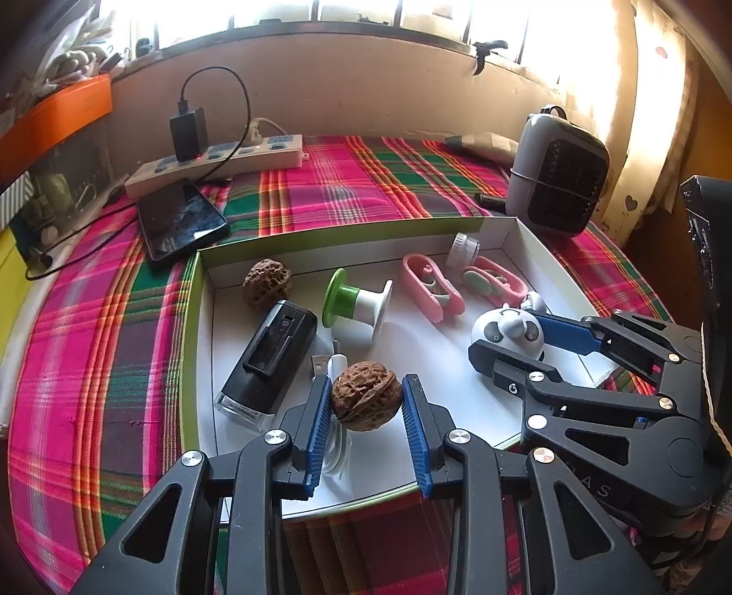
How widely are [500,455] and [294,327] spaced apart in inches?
4.21

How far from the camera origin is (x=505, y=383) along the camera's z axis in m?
0.118

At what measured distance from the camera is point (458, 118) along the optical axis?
1.449 ft

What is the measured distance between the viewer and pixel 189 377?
0.103 meters

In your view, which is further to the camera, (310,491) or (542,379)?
(542,379)

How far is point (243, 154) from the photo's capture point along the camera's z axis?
0.280 metres

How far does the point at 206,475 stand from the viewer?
0.200 ft

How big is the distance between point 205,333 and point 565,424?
6.76 inches

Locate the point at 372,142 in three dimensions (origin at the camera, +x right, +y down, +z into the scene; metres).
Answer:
(0.011, -0.275, 0.401)

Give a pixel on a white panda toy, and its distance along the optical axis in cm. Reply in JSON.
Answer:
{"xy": [506, 332], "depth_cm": 14.3}

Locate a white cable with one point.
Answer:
[336,444]

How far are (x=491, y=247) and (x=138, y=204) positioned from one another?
377 mm

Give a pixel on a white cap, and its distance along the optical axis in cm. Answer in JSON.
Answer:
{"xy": [463, 250], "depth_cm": 18.3}

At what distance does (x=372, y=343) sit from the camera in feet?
0.516

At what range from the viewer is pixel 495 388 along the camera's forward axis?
0.144 meters

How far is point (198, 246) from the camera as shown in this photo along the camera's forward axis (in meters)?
0.197

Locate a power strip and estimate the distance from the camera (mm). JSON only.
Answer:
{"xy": [259, 158], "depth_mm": 284}

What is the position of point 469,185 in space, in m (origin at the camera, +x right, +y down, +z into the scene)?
(0.136, -0.166, 0.327)

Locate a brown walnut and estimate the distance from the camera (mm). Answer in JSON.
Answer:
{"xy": [366, 396], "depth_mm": 106}

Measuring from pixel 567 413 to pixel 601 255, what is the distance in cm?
31.9

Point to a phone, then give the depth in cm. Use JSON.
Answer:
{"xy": [181, 220], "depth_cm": 21.0}

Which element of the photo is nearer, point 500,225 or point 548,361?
point 548,361

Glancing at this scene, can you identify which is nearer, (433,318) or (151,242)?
(433,318)
